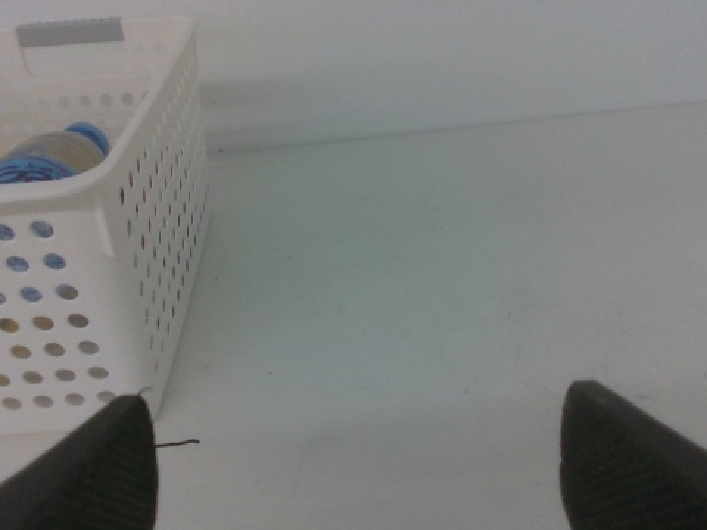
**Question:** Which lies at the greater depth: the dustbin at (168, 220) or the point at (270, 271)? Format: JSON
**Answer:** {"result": "point at (270, 271)"}

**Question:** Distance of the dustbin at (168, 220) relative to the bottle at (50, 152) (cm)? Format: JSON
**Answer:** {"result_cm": 7.6}

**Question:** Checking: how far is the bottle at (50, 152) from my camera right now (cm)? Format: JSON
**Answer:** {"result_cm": 36.7}

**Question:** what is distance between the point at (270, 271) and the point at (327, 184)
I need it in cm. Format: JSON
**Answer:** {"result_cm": 13.1}

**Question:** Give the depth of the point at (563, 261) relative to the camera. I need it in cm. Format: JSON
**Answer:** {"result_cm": 43.1}

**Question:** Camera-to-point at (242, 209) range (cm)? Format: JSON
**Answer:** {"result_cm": 52.0}

